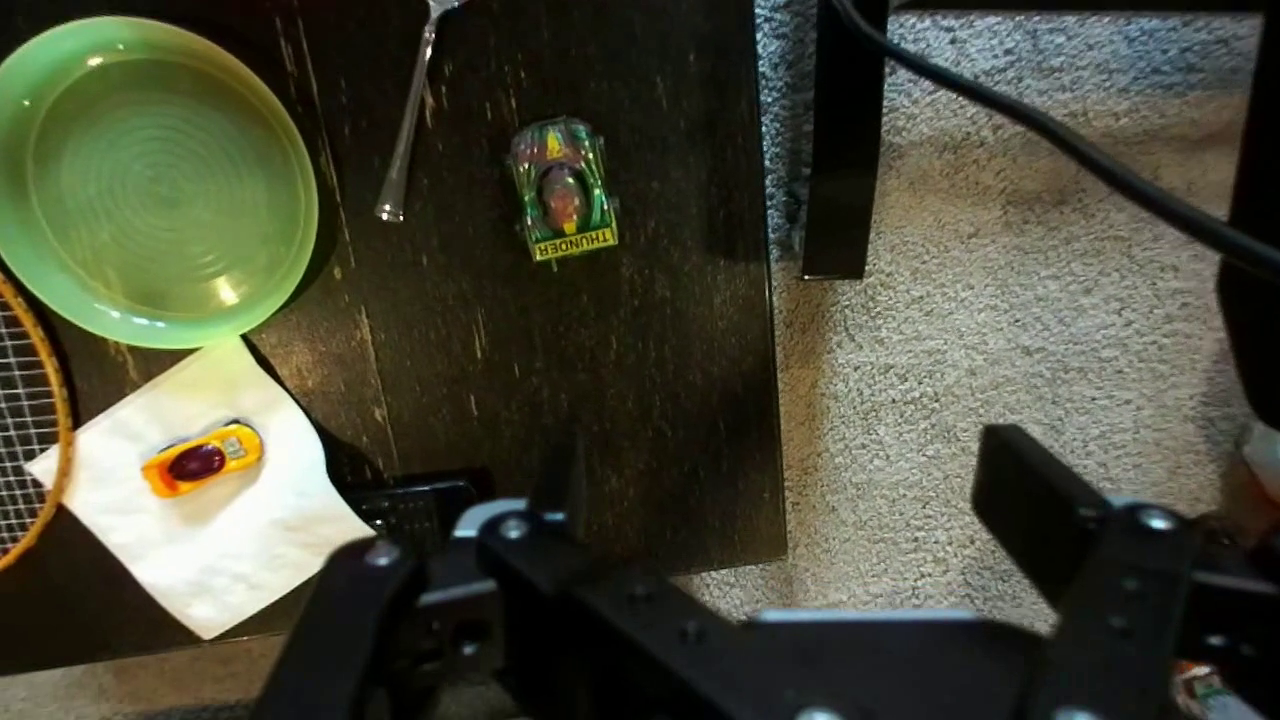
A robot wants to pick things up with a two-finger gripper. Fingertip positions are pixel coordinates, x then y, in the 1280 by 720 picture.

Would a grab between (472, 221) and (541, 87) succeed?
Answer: No

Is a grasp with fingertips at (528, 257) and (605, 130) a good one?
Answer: Yes

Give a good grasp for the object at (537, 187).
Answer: [[502, 196], [624, 174]]

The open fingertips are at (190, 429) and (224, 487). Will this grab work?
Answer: Yes

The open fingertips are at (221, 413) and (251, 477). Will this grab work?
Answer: Yes

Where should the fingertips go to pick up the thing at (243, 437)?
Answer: [[188, 422], [230, 493]]

